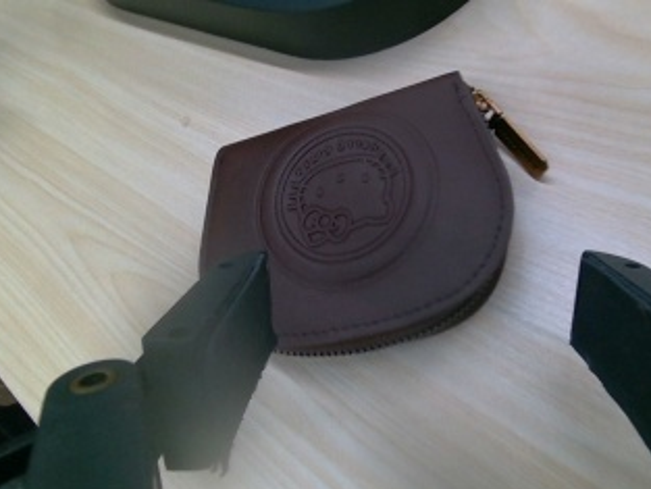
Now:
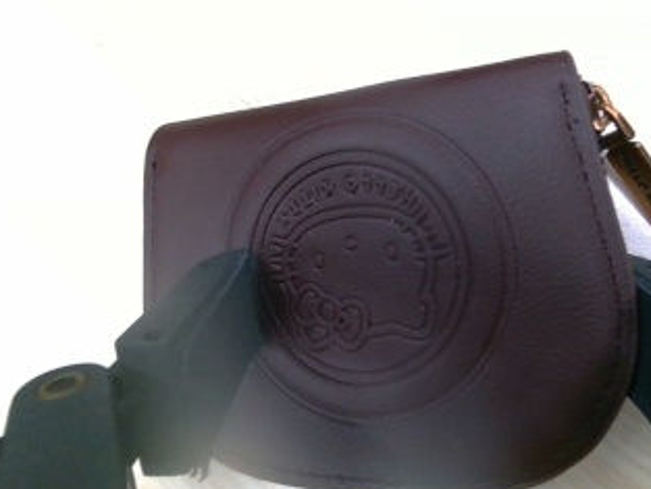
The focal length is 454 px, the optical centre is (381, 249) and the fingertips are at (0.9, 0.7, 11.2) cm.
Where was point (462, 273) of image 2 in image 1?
[407, 182]
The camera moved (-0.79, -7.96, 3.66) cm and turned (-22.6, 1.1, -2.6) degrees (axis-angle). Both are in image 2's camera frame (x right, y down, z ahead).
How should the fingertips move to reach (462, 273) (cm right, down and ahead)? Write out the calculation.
Same point in image 1: (407, 182)
Lens distortion: small
With the camera's turn undone = (407, 182) rotated by (22.6, -1.1, 2.6) degrees = (409, -22)
Disparity in y = -22 - 273 = -295 px
Pixels from centre = -22 - 249 = -271 px
Depth = (focal length × move down - pixels from centre × move ahead) / disparity = (454 × (-7.96) - (-271) × 3.66) / (-295) = (-3613.84 - (-991.86)) / (-295) = -2621.98 / (-295) = 8.9 cm
Right of the camera = (x - centre x) × depth / focal length = (462 - 381) × 8.9 / 454 = 1.6 cm
Down from the camera = (y - centre y) × depth / focal length = (273 - 249) × 8.9 / 454 = 0.5 cm
Offset = (right, down, depth) - fingertips = (1.6, 0.5, 8.9) - (0.9, 0.7, 11.2) = (0.7, -0.2, -2.3) cm
Between the fingers? yes
